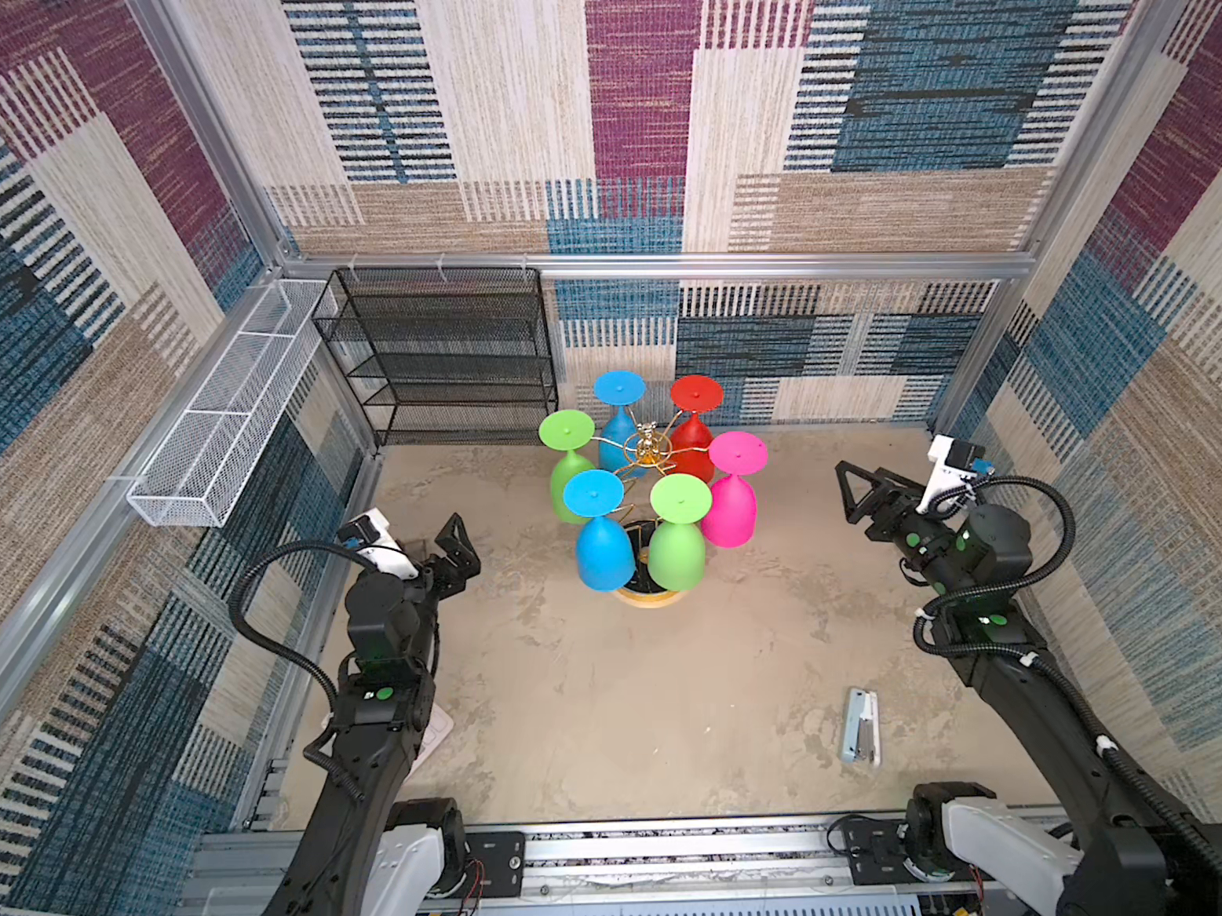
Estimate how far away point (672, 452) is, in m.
0.799
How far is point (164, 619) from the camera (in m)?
0.722
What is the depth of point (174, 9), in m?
0.709
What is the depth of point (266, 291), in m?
0.892
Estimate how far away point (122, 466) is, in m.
0.655
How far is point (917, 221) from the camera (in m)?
0.933
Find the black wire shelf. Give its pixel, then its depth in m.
(432, 356), 1.113 m
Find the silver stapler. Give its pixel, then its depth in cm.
(862, 716), 83.8 cm
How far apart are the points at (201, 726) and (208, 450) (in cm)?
36.4
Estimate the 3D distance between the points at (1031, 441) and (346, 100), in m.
1.146
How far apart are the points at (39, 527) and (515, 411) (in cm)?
74.9
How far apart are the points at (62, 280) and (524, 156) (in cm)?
54.9
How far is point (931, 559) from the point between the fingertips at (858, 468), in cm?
15.3
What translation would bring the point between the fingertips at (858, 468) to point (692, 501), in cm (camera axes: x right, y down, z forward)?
-21.7, 4.3, -3.7
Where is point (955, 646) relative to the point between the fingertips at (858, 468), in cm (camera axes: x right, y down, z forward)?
3.4, 18.5, -17.0
